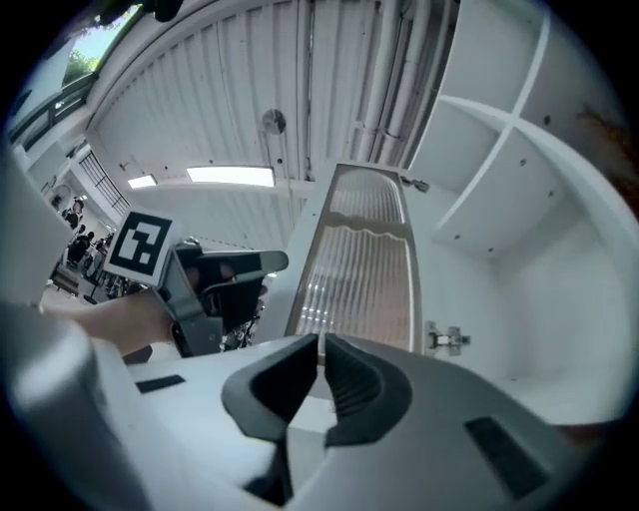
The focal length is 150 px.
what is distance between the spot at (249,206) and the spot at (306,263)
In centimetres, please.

236.4 cm

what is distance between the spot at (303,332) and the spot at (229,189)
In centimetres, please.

242.6 cm

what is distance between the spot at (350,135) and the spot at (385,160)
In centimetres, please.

49.8 cm

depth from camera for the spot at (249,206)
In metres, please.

2.187 m

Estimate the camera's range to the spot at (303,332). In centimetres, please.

20.5 cm

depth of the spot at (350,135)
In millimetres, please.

1128 mm

